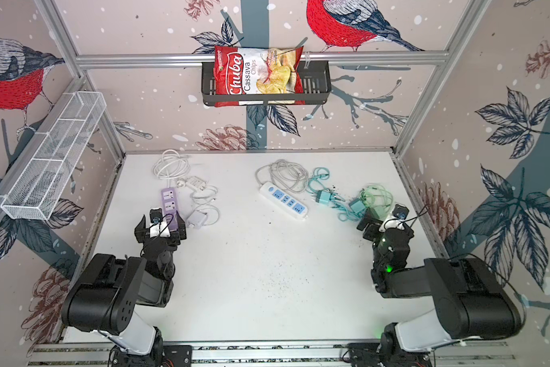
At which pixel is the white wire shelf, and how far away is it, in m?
(37, 188), 0.724 m
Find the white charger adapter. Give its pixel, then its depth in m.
(196, 181), 1.111 m
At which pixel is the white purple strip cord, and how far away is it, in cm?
(174, 165), 118.7 cm
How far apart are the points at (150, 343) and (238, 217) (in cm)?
48.9
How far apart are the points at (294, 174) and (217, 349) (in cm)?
65.8
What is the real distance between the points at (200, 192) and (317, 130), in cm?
55.5
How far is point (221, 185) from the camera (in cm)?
112.4
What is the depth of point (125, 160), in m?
1.239
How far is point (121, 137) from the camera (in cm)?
123.9
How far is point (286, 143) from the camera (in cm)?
127.2
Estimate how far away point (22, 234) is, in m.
0.748
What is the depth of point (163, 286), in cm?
68.8
